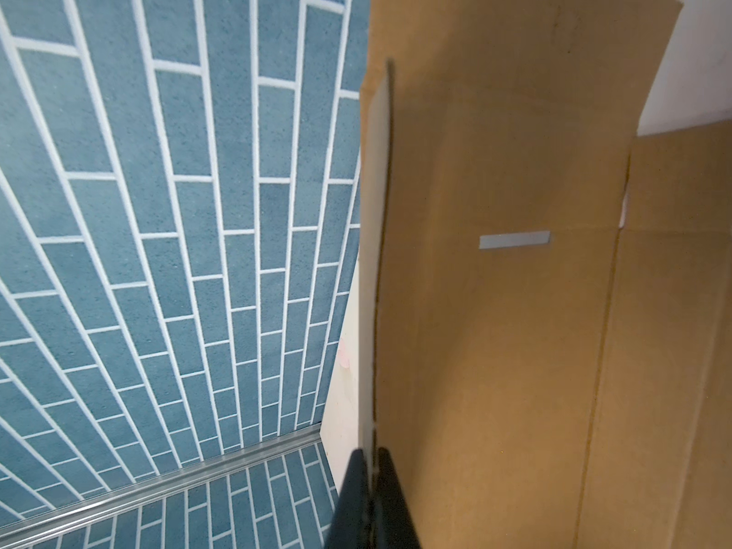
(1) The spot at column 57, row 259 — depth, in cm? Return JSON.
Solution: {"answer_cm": 32.1}
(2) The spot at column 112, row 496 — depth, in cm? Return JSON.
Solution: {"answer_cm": 60.3}
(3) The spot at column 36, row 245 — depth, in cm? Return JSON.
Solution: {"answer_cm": 30.6}
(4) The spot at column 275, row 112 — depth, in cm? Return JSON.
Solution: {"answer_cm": 32.1}
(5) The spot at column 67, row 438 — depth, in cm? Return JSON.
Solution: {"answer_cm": 47.5}
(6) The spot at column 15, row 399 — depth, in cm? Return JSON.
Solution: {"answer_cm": 39.7}
